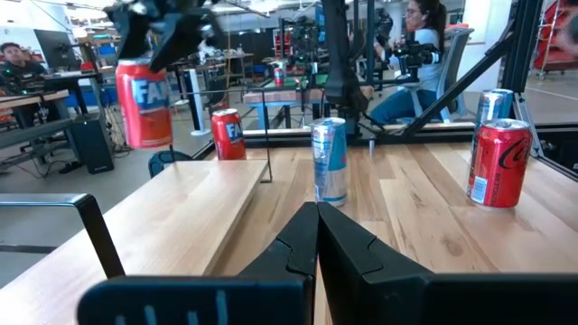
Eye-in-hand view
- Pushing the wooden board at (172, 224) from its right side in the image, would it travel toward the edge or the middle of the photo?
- the edge
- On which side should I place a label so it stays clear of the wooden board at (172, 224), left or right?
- right
